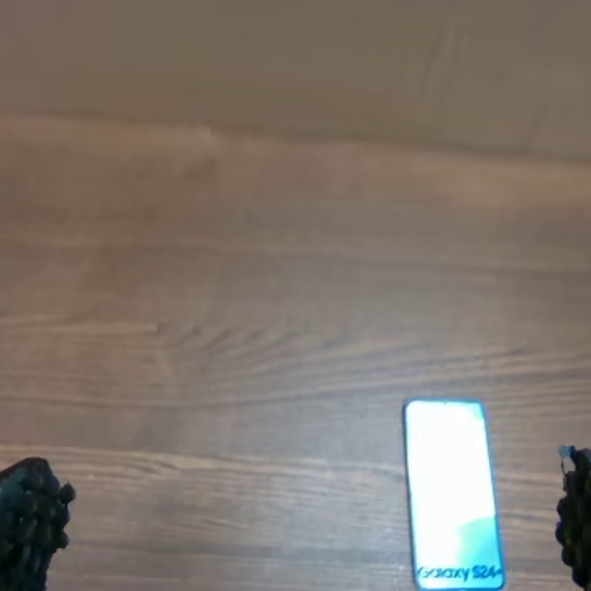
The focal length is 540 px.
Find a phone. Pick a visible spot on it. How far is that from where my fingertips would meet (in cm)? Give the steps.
Where the fingertips would meet: pixel (311, 485), depth ≈ 9.5 cm
Phone: pixel (455, 532), depth ≈ 45.6 cm
Forward = object depth - fingertip depth = 45.6 - 9.5 = 36.1 cm
Right of the fingertips ≈ 12.0 cm
Down from the fingertips ≈ 16.9 cm
Straight-line distance = √(forward² + right² + down²) = √(36.1² + 12.0² + 16.9²) = 41.6 cm
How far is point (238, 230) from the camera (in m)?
0.57
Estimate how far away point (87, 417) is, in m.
0.47
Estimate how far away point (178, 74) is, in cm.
56.8
